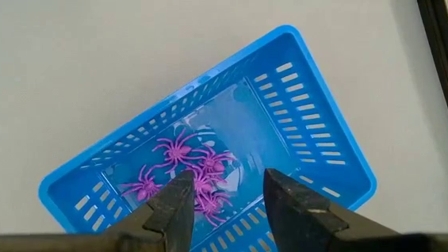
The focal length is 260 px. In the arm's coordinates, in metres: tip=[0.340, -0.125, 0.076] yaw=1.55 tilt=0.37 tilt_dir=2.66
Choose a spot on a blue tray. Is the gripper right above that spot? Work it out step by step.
Blue tray: pixel (319, 143)
Spot straight below the gripper: (198, 164)
Gap right in the picture: about 0.076 m
Gap up in the picture: about 0.016 m
Picture right, in the arm's axes = (cos(yaw), sin(yaw)) = (cos(1.55), sin(1.55)) = (0.021, 1.000)
Picture up, in the arm's axes = (-sin(yaw), cos(yaw)) = (-1.000, 0.021)
Move = gap right * picture right + gap up * picture up = 0.076 * (0.021, 1.000) + 0.016 * (-1.000, 0.021) = (-0.014, 0.076) m
New position = tip + move = (0.340, -0.125) + (-0.014, 0.076) = (0.326, -0.049) m
Distance to move = sqrt((-0.014)^2 + 0.076^2) = 0.077 m
Lined up (within 0.02 m)? 0.077 >= 0.02, so no
